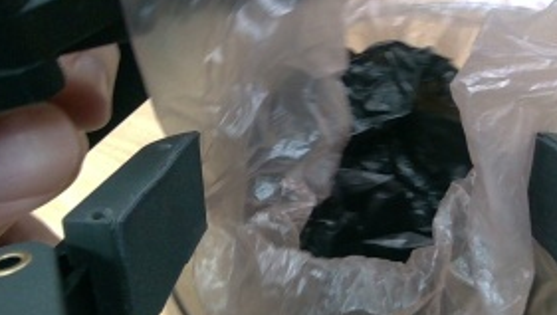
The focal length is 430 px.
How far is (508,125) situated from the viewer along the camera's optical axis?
8.7cm

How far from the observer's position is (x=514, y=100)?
8.7 cm

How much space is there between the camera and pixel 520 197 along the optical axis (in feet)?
0.295

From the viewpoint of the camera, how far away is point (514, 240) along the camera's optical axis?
9.1 centimetres

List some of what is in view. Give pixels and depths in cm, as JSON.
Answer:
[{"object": "pink bag", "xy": [548, 58], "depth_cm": 8.7}]

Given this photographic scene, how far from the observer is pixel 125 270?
0.227 feet

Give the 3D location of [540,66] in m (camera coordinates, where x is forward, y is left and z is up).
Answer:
(0.087, -0.057, 0.020)

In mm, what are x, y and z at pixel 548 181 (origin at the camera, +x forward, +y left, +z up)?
(83, -56, -5)

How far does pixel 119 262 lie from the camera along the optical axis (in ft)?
0.225

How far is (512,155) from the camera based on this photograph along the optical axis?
88 millimetres

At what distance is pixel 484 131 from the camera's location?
0.288 ft
